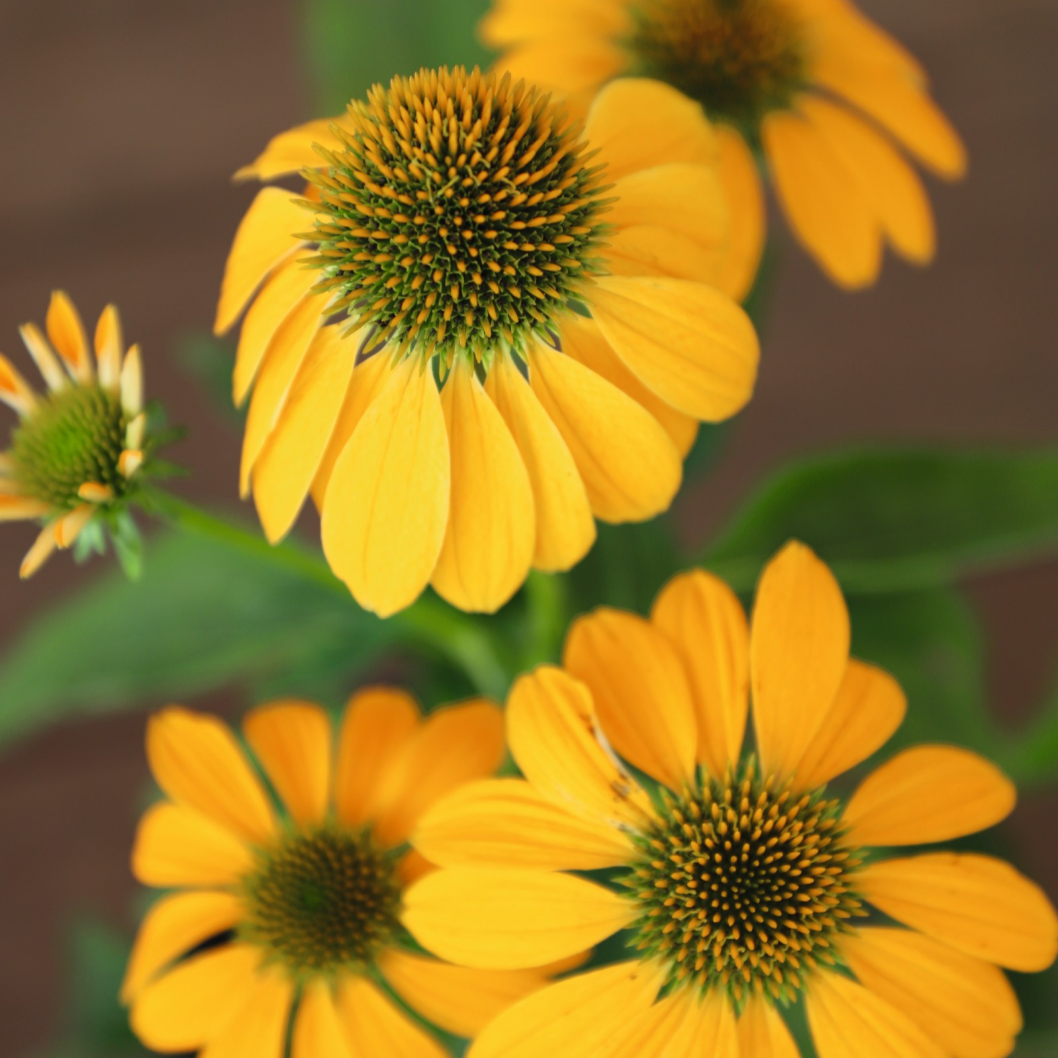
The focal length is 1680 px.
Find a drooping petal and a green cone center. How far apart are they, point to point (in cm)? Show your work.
Drooping petal: at (390, 494), depth ≈ 20.2 cm
Green cone center: at (322, 901), depth ≈ 23.2 cm
Difference in the image plane ≈ 5.7 cm
Depth difference = 23.2 − 20.2 = 3.0 cm
Straight-line distance = √(difference in the image plane² + depth difference²) = √(5.7² + 3.0²) = 6.4 cm
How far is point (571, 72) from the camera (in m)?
0.252
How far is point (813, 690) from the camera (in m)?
0.213
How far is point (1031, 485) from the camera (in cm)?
26.8
